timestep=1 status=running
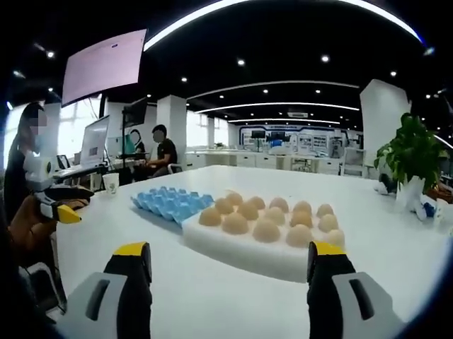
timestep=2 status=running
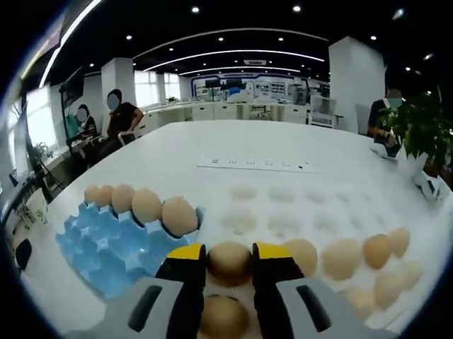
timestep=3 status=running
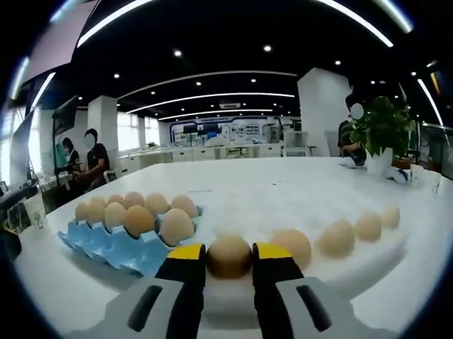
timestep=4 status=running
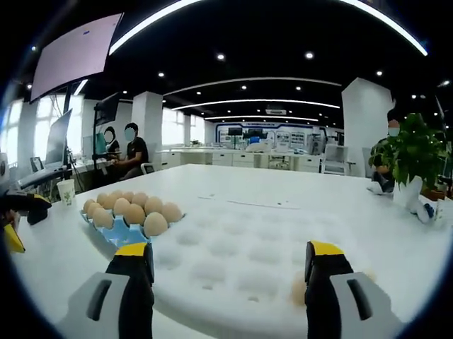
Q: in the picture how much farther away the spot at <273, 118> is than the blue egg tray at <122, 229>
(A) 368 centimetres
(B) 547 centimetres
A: (B)
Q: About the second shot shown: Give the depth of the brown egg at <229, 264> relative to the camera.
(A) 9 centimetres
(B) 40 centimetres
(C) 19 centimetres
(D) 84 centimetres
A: (A)
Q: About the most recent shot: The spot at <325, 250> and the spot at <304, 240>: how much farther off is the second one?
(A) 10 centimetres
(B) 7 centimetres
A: (A)
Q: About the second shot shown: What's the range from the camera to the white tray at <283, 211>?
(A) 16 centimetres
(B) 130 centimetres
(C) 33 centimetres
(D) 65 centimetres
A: (A)
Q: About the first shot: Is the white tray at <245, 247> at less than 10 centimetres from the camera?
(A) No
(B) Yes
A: (A)
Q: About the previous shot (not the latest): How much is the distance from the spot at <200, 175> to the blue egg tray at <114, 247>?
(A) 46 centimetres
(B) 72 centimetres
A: (A)
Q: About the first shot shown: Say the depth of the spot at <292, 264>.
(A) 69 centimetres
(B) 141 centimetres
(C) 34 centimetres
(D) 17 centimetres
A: (D)
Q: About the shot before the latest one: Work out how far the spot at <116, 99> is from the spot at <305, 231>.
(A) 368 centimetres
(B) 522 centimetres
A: (B)
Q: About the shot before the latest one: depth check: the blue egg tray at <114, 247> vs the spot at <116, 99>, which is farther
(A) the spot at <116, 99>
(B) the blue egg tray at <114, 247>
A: (A)
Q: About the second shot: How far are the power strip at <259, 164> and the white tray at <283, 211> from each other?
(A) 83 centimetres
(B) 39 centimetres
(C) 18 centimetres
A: (C)
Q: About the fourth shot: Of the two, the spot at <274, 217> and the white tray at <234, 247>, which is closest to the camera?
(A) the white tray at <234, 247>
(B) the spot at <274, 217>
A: (A)
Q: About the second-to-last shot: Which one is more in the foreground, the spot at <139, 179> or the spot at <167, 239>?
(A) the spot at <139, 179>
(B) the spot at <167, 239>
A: (B)
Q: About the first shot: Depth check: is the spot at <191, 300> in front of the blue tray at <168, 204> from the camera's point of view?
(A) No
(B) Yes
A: (B)
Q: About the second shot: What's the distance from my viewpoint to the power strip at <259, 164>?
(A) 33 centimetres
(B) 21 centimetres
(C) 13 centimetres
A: (A)
